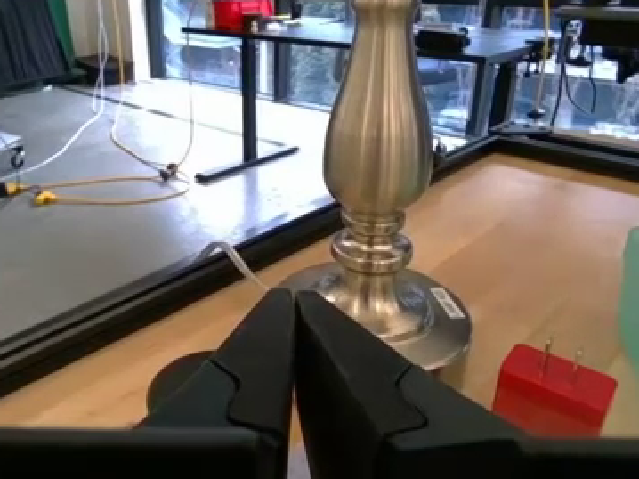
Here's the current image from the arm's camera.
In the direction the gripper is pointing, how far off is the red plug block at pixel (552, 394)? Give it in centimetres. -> Roughly 12.3 centimetres ahead of the tips.
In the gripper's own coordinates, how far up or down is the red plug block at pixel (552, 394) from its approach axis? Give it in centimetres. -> It's 11.2 centimetres down in the gripper's frame.
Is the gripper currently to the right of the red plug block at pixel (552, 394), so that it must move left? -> No
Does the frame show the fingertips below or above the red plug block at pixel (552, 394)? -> The fingertips appear above the red plug block at pixel (552, 394) in the frame.
